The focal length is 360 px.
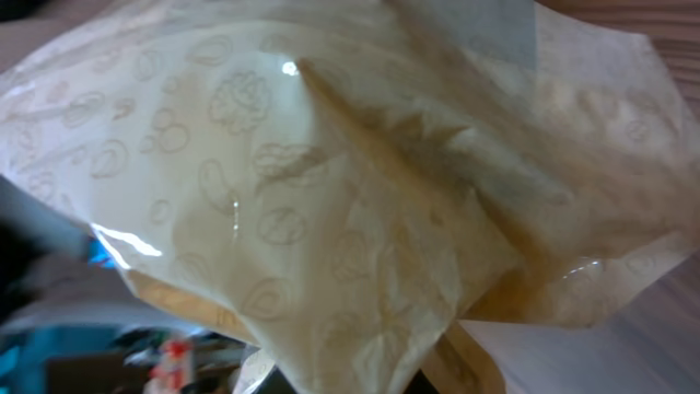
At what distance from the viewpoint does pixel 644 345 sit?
0.208 meters

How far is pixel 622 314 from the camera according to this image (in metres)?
0.218

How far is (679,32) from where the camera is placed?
207mm

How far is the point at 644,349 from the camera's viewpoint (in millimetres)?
208

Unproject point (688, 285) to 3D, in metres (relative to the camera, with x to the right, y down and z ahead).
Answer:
(0.189, 0.050, 0.195)

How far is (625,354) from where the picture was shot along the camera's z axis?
21.6 centimetres

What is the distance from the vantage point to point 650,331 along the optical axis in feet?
0.678

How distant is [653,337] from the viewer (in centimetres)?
20.5

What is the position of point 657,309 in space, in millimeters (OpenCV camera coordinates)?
(181, 67, 205)

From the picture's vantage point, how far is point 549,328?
0.838ft

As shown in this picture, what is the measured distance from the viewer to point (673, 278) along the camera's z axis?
0.201 m

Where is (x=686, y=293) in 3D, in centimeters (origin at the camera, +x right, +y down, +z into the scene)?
(18.9, 5.5, 19.6)
